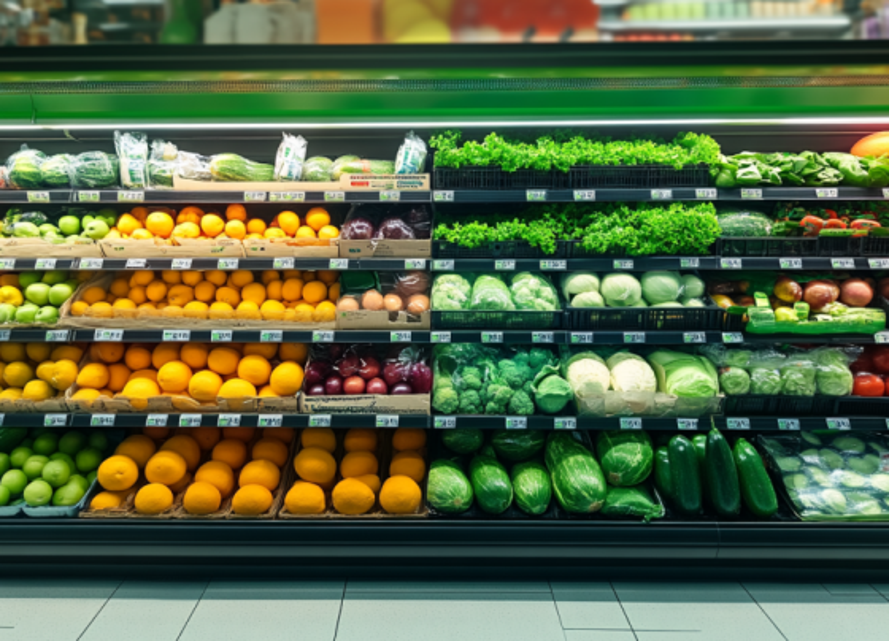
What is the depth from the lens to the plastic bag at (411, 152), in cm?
301.8
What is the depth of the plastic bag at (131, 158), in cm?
297.7
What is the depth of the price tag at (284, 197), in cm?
292.8
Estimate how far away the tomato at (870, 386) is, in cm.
301.8
